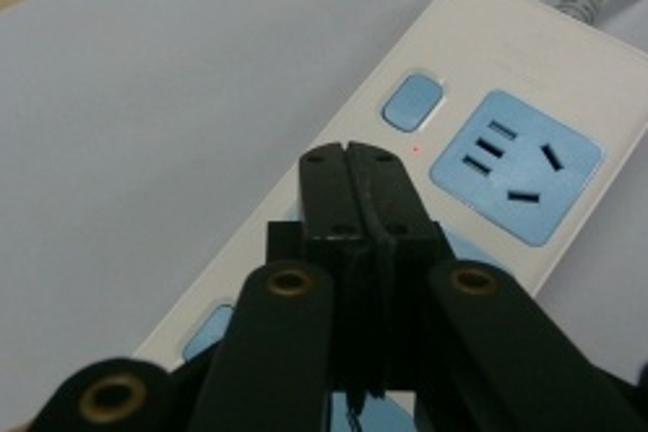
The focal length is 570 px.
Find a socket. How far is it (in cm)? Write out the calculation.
Position in the image: (521, 160)
Edge pixels: (460, 127), (573, 202)
Size in pixels = √((573 - 460)² + (202 - 127)²) = 136 px
True size ≈ 3.4 cm
Depth = focal length · true size / size in pixels = 570 · 3.4 / 136 = 14.2 cm
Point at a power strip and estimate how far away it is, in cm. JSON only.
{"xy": [513, 84], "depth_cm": 15.8}
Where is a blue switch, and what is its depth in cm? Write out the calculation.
Position in the image: (409, 102)
Edge pixels: (393, 127), (429, 79)
Size in pixels = √((429 - 393)² + (127 - 79)²) = 60 px
True size ≈ 1.8 cm
Depth = focal length · true size / size in pixels = 570 · 1.8 / 60 = 17.1 cm
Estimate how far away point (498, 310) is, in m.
0.066
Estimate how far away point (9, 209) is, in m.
0.202
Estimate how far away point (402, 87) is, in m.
0.163
